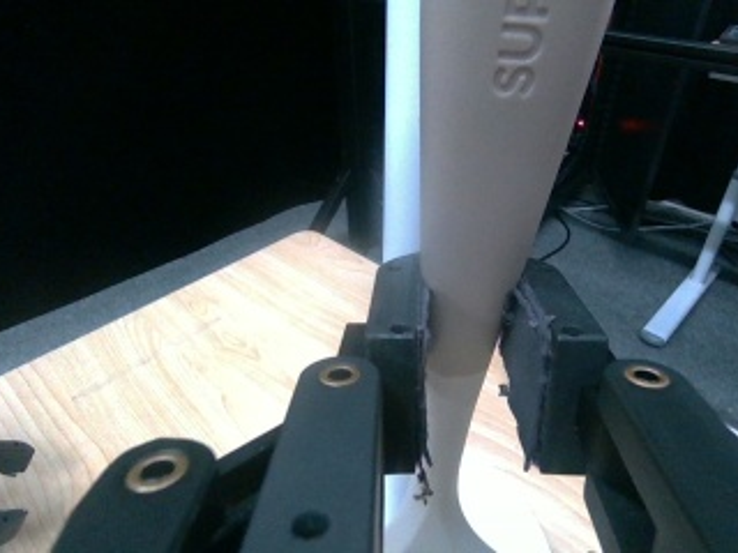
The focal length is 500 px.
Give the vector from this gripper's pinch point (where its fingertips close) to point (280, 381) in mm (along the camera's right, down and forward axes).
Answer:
(-101, 92, 368)

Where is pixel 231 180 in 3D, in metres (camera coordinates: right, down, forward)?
(-0.410, -0.290, 1.557)

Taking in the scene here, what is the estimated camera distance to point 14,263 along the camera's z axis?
51.37 inches

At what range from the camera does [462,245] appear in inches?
3.17

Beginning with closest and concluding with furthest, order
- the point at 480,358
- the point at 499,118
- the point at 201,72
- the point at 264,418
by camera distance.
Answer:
1. the point at 499,118
2. the point at 480,358
3. the point at 264,418
4. the point at 201,72

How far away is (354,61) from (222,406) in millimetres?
1061

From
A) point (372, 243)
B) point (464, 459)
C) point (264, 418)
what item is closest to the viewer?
point (464, 459)

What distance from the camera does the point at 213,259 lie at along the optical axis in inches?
65.12

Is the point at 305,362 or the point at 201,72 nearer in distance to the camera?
the point at 305,362

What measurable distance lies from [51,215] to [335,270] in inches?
39.66

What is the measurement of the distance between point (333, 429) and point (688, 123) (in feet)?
6.684

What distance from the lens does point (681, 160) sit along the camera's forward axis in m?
1.714

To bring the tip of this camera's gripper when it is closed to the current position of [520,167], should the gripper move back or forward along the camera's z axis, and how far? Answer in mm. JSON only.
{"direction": "back", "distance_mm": 41}

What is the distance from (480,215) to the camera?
0.249 feet

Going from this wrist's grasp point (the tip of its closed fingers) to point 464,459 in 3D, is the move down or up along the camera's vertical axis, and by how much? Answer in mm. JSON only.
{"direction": "down", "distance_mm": 139}

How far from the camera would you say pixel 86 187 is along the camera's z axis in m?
1.312

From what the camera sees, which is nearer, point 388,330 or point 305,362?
point 388,330

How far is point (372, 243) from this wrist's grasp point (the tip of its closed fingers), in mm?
1559

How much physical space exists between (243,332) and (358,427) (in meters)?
0.495

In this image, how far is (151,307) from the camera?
57.6 cm

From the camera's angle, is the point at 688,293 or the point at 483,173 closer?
the point at 483,173

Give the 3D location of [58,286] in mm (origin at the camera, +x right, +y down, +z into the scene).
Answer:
(-816, 27, 1400)

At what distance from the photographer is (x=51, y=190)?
126.6cm

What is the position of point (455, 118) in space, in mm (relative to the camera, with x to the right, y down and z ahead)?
(12, -22, 67)

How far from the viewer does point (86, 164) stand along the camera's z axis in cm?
128.5

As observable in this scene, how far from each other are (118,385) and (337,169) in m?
1.410

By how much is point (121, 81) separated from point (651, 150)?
1.475 meters
